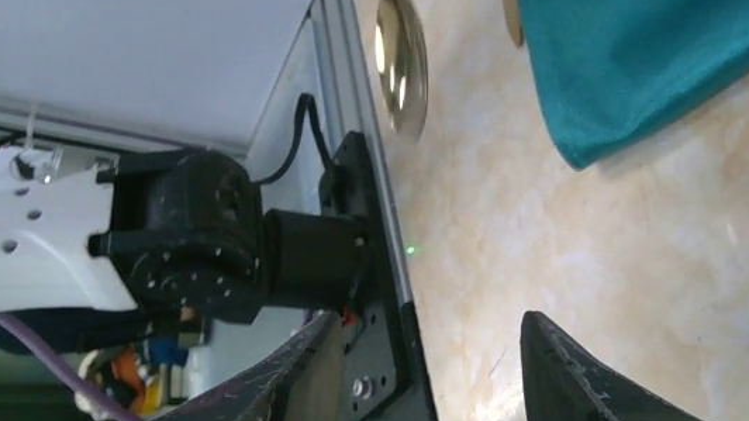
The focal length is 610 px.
[request] sideways move needed to align with the spoon (m)?
[reply] Left 0.03 meters
[request] How much further along its pointing direction must the tool tip go to reach the level of the spoon (m)?
[reply] 0.29 meters
